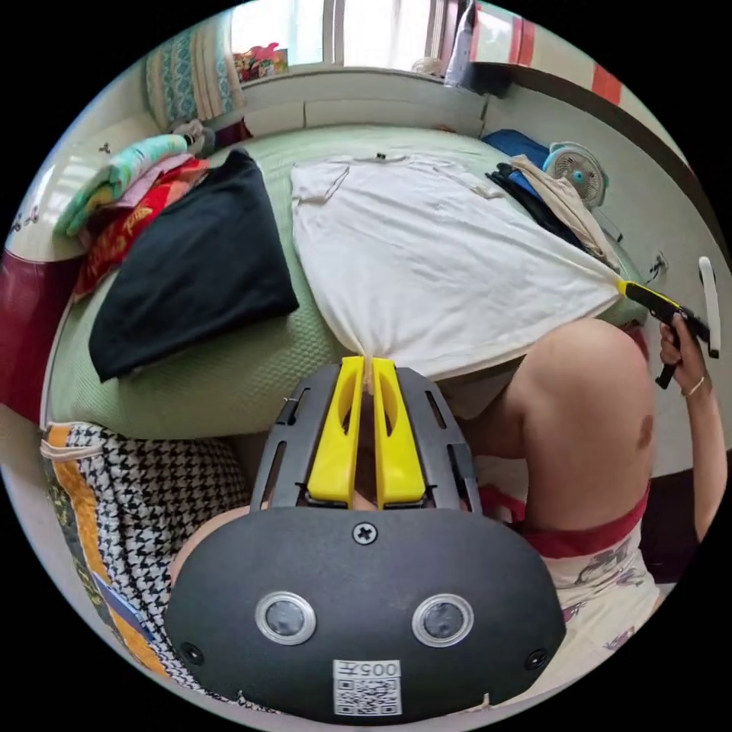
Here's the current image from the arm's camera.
* **point (322, 499) camera distance (cm):** 6.3
* **more remote of point (237, 221) and point (550, 319):** point (550, 319)
* **distance point (322, 499) to point (329, 314) (cm):** 24.8
* **depth of point (232, 285) (cm):** 23.0
